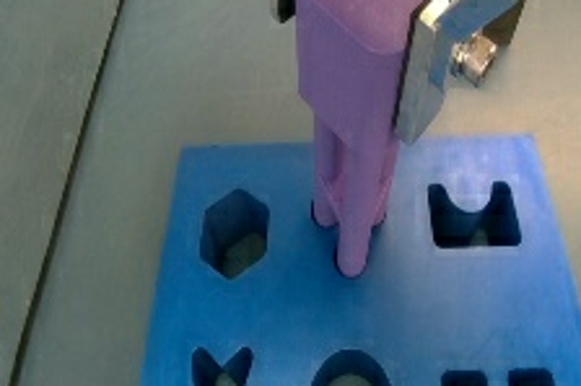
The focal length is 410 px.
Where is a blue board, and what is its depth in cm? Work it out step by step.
Position in the image: (496, 330)
Endpoints: (156, 300), (577, 300)
Size in pixels = 577 − 156 = 421 px
Real size ≈ 22.6 cm
Distance from the camera = focal length × real size / size in pixels = 410 × 22.6 / 421 = 22.0 cm
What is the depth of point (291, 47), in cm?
36.5
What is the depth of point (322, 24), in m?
0.146
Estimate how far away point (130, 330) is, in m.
0.261
